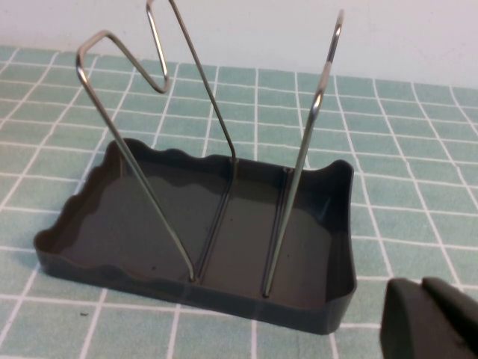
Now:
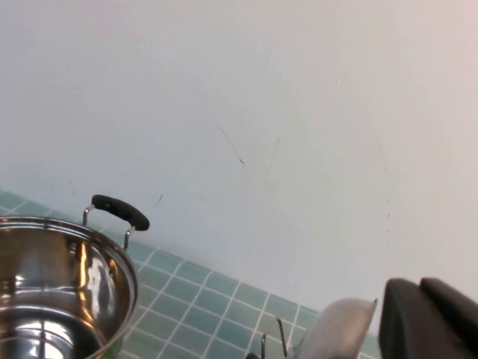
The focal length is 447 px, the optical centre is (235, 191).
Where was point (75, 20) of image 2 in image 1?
out of view
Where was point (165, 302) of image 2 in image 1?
[43, 94]
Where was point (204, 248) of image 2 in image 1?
[79, 28]
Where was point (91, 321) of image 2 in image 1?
out of view
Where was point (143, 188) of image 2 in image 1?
out of view
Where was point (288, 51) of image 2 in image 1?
out of view
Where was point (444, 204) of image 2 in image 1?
out of view
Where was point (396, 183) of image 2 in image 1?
out of view
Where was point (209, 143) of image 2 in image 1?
out of view
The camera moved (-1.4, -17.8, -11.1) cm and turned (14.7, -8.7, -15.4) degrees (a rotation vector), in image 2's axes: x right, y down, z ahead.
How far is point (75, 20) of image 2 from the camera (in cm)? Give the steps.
Same point in image 1: out of view, so can't triangulate
Estimated depth ≈ 64.0 cm
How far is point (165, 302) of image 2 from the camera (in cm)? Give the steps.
Same point in image 1: (43, 94)
Lens distortion: small
Without the rotation = (43, 94) rotated by (-14.7, 8.7, 15.4) degrees = (138, 176)
Disparity in y = 176 − 302 = -126 px
Pixels from centre = 176 − 191 = -15 px
Depth = (focal length × move down − pixels from centre × move ahead) ÷ disparity = (447 × (-17.8) − (-15) × (-11.1)) ÷ (-126) = (-7956.6 − 166.5) ÷ (-126) = -8123.1 ÷ (-126) = 64.5 cm
